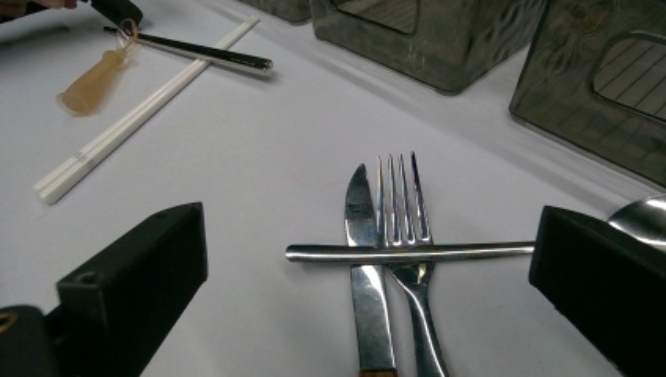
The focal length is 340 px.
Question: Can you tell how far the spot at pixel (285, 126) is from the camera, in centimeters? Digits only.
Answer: 22.3

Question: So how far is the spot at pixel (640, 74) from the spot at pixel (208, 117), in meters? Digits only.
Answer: 0.267

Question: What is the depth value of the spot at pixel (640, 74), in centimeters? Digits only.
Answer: 19.3

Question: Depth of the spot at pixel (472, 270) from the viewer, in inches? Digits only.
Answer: 5.7

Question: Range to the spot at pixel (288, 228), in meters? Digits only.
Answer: 0.170

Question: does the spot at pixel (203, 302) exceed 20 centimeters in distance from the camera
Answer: no

